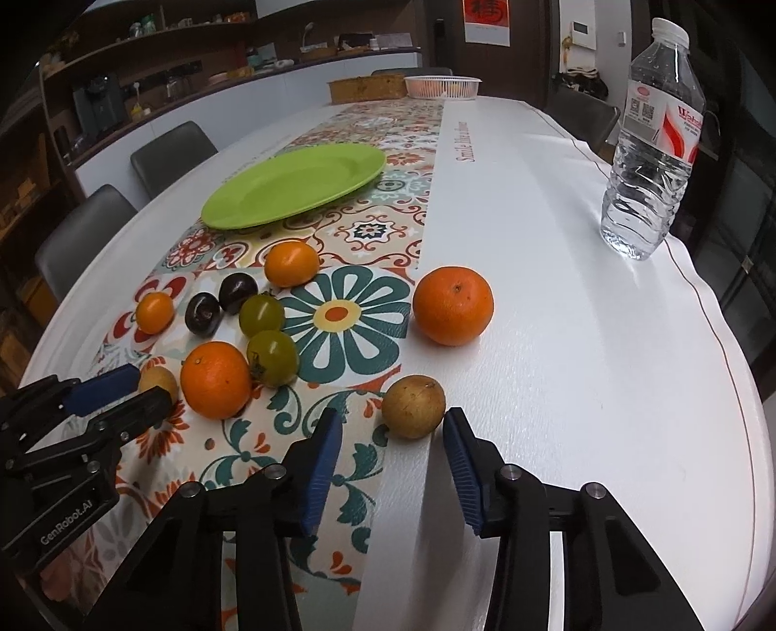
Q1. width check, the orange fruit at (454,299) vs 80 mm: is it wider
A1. no

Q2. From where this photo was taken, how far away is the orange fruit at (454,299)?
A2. I'd say 135 mm.

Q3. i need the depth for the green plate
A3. Approximately 307 mm.

